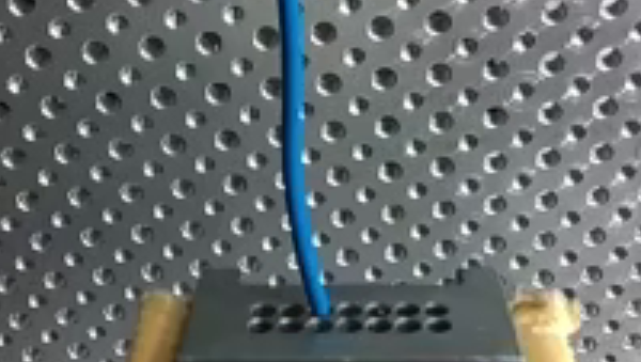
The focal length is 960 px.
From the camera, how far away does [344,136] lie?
1.180 feet

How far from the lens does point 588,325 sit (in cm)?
41.4

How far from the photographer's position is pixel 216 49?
34.1cm

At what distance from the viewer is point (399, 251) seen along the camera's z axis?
395mm

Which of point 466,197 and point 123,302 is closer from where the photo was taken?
point 466,197

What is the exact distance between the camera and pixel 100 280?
0.399m

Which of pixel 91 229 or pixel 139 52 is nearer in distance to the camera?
pixel 139 52

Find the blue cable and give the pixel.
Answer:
(293, 49)

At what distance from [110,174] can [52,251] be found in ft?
0.151

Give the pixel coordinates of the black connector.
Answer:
(344,350)

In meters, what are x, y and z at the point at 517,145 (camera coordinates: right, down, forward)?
(0.074, -0.013, 0.362)

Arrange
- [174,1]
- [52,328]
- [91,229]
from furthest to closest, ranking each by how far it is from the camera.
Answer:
[52,328], [91,229], [174,1]

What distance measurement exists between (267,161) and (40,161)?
0.279 feet

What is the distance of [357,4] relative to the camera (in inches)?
13.10

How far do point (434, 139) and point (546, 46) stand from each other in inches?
2.09

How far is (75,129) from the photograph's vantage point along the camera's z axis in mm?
357

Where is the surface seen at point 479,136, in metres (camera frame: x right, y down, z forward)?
(0.059, -0.017, 0.359)

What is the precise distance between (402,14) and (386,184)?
7.1cm

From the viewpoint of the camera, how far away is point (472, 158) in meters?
0.365
